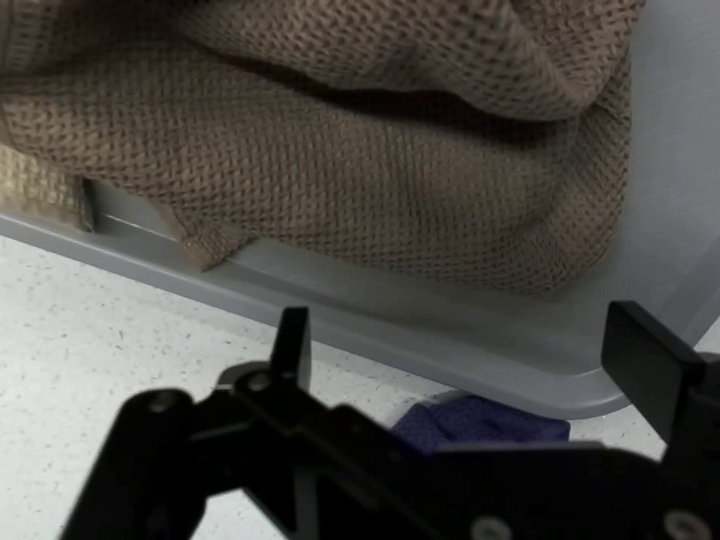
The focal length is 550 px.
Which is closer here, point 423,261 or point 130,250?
point 423,261

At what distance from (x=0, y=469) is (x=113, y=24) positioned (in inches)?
11.23

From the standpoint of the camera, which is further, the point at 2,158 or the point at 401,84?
the point at 2,158

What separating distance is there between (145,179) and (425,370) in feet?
0.560

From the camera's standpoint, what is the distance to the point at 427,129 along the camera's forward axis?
0.233m

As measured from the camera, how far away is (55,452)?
32.8 centimetres

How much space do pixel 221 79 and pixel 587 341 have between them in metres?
0.237

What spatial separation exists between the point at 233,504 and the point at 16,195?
236 millimetres

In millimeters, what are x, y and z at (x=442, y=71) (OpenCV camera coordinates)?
(24, -58, 158)

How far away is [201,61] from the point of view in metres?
0.214

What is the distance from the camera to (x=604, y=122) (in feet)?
0.771

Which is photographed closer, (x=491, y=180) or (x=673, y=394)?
(x=673, y=394)

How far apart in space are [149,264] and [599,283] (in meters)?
0.231

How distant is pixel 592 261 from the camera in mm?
259

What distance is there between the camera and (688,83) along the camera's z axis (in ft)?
0.820

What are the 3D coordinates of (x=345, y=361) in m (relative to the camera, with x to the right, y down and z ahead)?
(-0.008, 0.052, 0.311)

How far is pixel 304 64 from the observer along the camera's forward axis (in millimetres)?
175

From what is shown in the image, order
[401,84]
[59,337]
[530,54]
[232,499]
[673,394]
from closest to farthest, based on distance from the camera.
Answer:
[673,394] → [530,54] → [401,84] → [59,337] → [232,499]

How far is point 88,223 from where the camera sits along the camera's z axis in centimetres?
24.7

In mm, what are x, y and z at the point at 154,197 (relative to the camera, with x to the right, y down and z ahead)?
(-79, -28, 210)

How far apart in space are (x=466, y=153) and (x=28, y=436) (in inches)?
11.64

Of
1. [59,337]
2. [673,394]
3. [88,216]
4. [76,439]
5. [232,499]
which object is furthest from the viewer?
[232,499]

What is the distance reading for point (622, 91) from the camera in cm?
22.7
